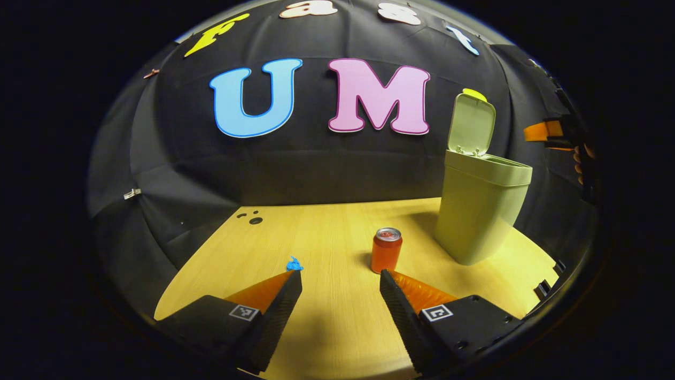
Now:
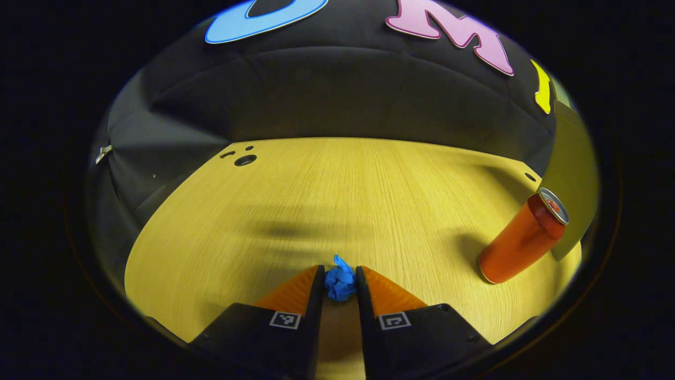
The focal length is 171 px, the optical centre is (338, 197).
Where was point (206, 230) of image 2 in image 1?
[246, 254]
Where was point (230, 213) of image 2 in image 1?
[257, 247]
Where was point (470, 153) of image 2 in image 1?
[402, 205]
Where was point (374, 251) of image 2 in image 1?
[320, 258]
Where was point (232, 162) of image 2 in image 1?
[246, 222]
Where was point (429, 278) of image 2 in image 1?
[343, 268]
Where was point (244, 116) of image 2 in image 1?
[253, 191]
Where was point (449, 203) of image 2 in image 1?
[365, 238]
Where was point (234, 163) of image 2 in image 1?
[248, 222]
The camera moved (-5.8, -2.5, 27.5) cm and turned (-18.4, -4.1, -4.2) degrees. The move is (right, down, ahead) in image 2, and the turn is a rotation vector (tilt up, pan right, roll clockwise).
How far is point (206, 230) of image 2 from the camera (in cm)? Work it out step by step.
Same point in image 1: (246, 254)
Lens distortion: too large to triangulate
Depth by eye: about 16.7 cm
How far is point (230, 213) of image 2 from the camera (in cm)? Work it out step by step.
Same point in image 1: (257, 247)
Lens distortion: too large to triangulate
Depth by eye: about 19.6 cm
